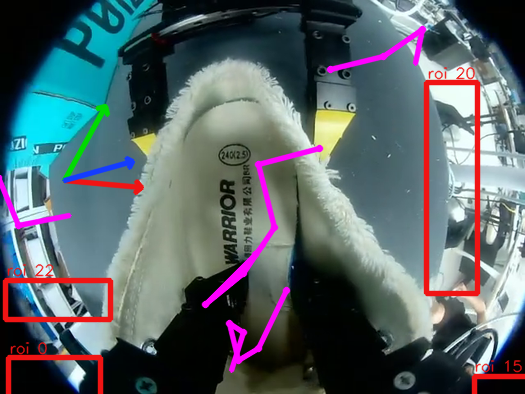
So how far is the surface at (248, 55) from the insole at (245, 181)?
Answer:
About 10.3 centimeters
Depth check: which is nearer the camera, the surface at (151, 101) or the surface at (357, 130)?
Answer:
The surface at (151, 101)
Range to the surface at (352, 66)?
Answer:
About 10.0 centimeters
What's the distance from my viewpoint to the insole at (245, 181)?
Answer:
About 9.6 centimeters
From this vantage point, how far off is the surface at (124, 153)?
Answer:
About 10.7 centimeters
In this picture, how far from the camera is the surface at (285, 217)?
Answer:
About 9.6 centimeters
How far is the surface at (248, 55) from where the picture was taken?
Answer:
About 9.8 centimeters
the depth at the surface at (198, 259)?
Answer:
About 9.6 centimeters
